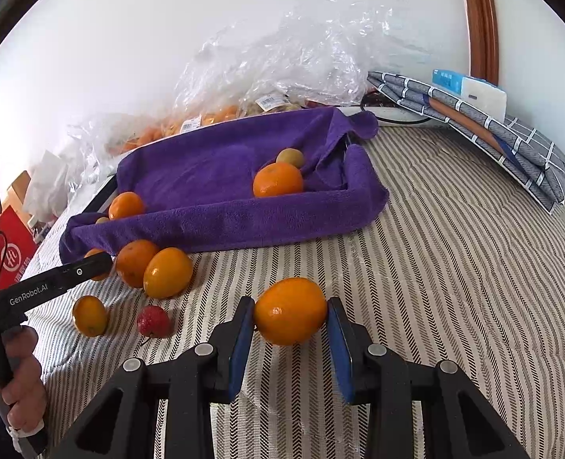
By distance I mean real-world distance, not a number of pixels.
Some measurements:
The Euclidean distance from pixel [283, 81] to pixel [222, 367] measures 39.4 cm.
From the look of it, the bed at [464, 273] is 12.9 cm from the camera.
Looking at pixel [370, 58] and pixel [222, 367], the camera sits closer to pixel [222, 367].
